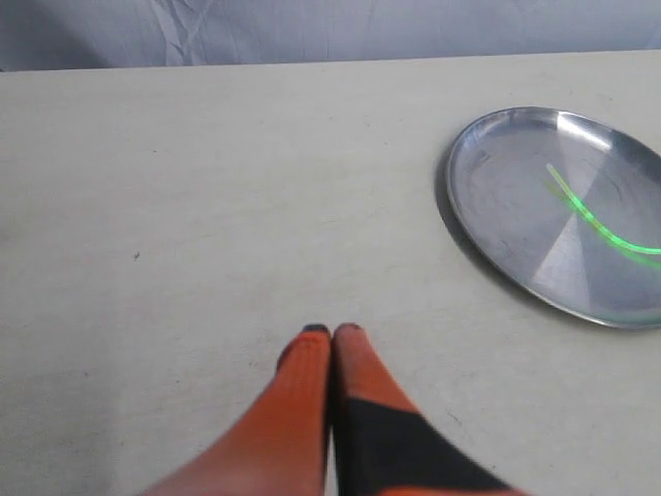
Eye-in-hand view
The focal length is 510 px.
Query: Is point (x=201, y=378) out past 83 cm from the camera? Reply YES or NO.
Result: NO
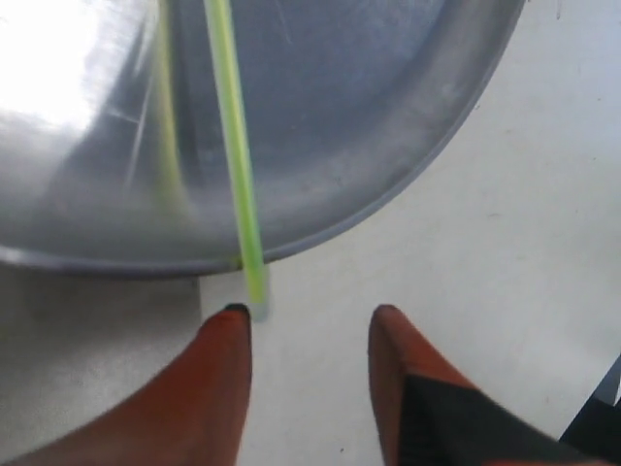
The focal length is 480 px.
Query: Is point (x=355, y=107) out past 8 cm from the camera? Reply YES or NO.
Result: YES
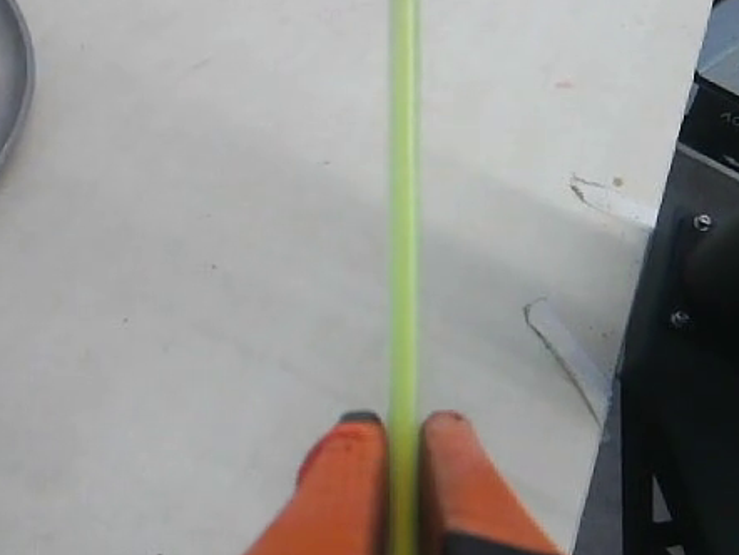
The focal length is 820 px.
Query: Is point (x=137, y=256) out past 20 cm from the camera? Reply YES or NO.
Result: YES
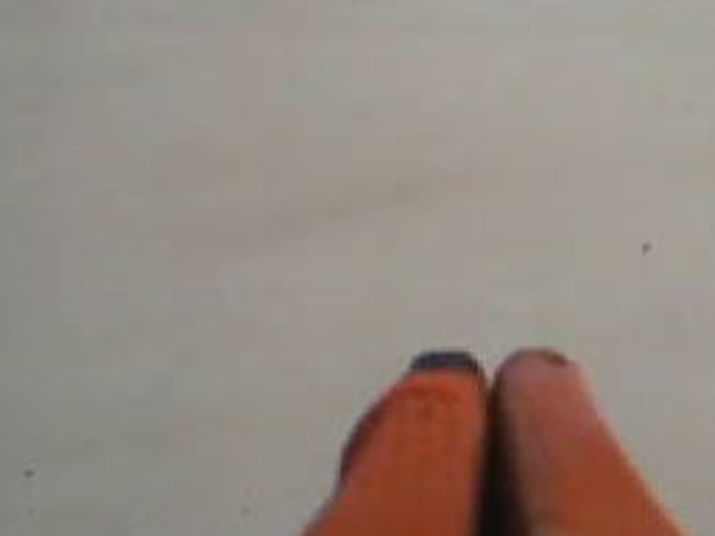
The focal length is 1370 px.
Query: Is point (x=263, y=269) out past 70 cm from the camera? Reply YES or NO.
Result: NO
